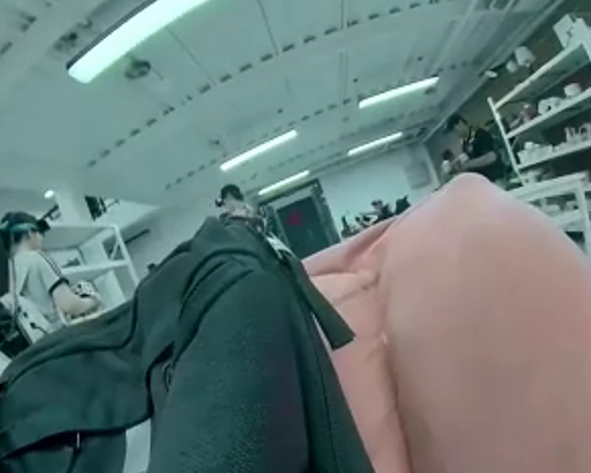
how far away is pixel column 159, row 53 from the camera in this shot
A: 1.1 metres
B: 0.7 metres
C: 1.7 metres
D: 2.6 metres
D
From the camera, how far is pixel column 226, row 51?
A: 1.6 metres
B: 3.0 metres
B
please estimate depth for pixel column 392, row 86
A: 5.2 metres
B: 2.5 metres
A
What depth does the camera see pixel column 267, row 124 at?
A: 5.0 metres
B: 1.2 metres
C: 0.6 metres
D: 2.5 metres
A
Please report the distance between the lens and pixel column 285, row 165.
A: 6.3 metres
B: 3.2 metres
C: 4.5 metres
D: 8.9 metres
A
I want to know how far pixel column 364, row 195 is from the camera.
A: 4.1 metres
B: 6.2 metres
B
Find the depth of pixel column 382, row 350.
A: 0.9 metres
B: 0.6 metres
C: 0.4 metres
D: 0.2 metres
D
